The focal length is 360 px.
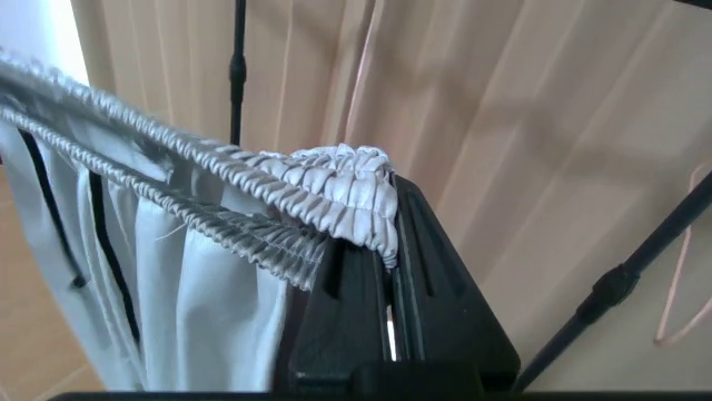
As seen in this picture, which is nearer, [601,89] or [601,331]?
[601,89]

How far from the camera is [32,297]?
1069mm

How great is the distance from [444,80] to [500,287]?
1.736 ft

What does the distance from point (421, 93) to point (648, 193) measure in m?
0.46

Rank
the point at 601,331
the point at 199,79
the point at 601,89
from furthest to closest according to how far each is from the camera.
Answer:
the point at 199,79 > the point at 601,331 > the point at 601,89

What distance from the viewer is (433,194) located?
0.88 meters

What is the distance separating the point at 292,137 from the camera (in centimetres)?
101.3

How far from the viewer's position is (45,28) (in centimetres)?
139.9

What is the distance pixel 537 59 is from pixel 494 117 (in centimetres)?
12.6

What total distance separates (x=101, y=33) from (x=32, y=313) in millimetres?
918

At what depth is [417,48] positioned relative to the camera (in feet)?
2.35

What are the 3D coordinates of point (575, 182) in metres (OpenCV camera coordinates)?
(0.424, -0.040, 0.692)

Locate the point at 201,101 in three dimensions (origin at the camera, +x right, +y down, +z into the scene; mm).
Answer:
(-483, -318, 1135)

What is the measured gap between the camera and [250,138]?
43.18 inches

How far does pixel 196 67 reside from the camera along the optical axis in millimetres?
1064

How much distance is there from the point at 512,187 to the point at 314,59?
20.84 inches

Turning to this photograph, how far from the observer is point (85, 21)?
1.23 m

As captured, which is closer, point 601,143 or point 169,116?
point 601,143

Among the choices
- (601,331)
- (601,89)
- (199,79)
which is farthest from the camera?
(199,79)

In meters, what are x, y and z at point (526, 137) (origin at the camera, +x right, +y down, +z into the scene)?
(0.333, -0.126, 0.699)

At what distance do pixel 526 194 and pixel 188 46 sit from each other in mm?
989

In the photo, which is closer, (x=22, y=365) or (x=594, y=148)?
(x=594, y=148)

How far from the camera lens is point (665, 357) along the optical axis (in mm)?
788
